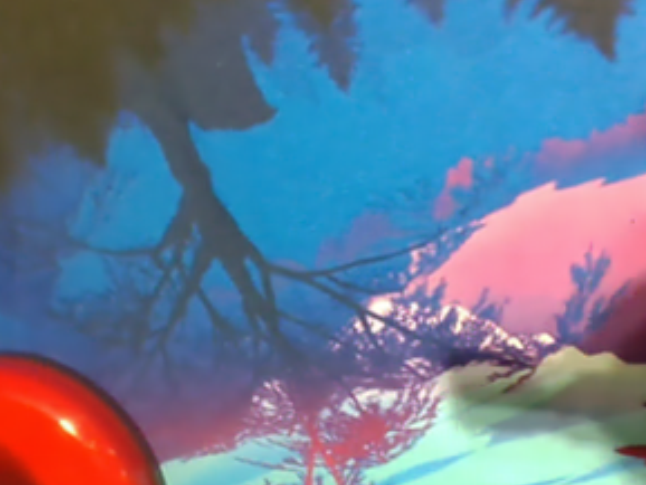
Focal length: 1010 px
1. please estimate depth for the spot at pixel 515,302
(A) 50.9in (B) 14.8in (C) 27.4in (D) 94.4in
(B)
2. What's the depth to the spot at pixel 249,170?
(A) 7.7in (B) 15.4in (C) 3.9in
(B)
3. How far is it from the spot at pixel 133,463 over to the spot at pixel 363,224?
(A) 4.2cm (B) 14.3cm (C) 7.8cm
(B)
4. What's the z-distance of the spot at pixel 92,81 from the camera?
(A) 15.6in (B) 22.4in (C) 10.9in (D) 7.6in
(A)
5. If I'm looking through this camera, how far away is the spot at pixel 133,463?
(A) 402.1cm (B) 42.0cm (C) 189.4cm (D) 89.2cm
(B)
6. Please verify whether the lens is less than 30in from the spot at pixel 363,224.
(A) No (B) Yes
(B)
